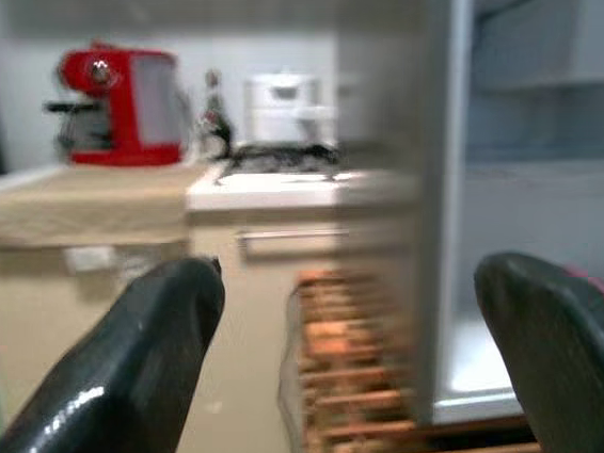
From where the camera stands, is the red coffee machine near (117, 102) or the point at (538, 16) closer?
point at (538, 16)

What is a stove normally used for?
Cooking food

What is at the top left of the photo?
A red coffee machine

depth from camera for the point at (295, 163)
Answer in cm. Just the number.
93.8

Does the point at (283, 179) appear closer to the camera than the point at (98, 79) in this picture? (yes/no)
Yes.

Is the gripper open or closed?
The gripper is open.

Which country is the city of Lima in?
Peru

The point at (292, 339) is less than 60 centimeters from camera, true? (yes/no)
No.

